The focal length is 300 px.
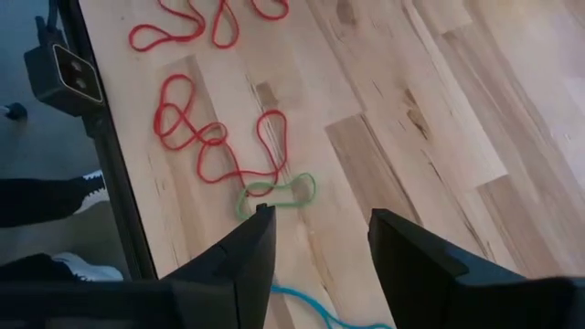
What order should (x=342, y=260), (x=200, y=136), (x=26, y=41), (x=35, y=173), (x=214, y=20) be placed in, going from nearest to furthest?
(x=342, y=260) → (x=200, y=136) → (x=214, y=20) → (x=35, y=173) → (x=26, y=41)

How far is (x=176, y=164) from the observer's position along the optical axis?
26.8 centimetres

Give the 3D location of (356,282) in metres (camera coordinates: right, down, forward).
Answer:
(0.047, 0.096, 0.243)

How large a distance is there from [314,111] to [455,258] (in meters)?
0.220

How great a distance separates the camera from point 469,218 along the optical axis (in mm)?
249

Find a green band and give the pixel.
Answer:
[279,193]

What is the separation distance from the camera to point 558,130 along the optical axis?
0.853ft

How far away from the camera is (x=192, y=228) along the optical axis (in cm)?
25.6

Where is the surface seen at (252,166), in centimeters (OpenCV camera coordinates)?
(-4.1, 0.1, 26.5)

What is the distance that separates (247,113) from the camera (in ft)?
0.903

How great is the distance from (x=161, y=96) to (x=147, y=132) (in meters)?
0.037

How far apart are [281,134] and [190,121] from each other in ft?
0.285

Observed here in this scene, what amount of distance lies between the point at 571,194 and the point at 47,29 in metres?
0.482

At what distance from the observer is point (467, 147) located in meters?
0.261

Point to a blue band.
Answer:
(316, 304)

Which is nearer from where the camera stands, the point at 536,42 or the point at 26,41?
the point at 536,42

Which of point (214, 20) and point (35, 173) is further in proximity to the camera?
point (35, 173)

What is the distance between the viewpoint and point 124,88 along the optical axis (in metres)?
0.285

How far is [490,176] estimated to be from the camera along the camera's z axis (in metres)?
0.255
